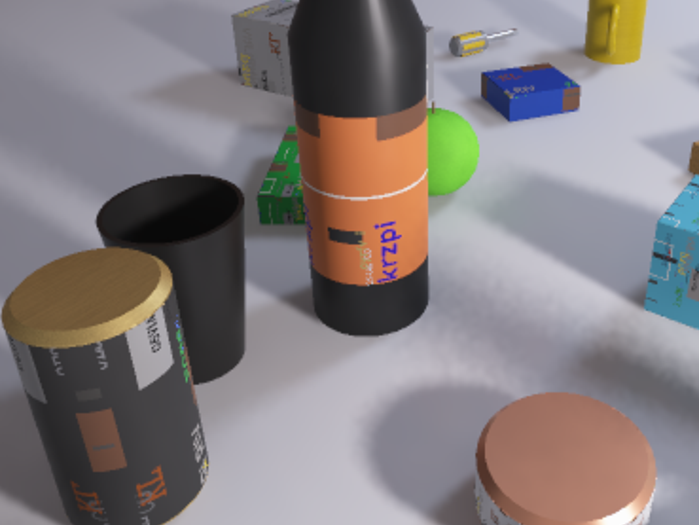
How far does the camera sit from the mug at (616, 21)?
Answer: 808 millimeters
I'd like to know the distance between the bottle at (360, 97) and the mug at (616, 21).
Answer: 518 millimeters
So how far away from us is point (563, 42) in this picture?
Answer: 932 millimeters
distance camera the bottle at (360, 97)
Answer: 413 millimeters
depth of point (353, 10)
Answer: 395 millimeters
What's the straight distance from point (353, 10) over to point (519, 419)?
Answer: 222 millimeters
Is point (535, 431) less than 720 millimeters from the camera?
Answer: yes
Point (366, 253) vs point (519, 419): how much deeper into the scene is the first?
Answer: 78 millimeters
